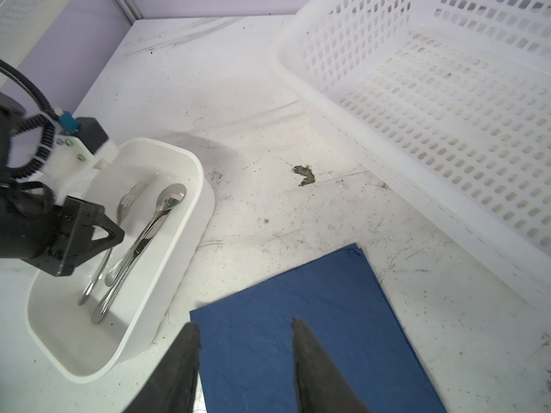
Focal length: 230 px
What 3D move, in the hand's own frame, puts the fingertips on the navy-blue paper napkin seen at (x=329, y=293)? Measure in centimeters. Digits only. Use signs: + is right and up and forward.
[9.1, -9.7, 10.7]
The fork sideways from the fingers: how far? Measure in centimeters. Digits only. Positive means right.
-17.4
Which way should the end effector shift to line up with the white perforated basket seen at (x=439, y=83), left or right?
right
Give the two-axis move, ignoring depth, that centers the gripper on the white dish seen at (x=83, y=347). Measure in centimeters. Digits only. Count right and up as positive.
[-17.6, -16.9]
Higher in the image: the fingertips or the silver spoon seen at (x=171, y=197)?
The silver spoon seen at (x=171, y=197).
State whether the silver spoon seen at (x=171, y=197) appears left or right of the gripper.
left
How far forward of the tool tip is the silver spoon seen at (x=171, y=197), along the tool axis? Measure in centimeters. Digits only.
24.6
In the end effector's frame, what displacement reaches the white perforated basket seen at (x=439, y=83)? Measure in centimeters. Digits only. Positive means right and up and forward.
[23.9, 7.9, 24.0]
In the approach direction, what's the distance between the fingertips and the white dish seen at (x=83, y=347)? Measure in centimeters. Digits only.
10.2
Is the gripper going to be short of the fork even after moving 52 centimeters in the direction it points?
Nope.
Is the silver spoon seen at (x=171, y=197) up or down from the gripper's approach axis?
down
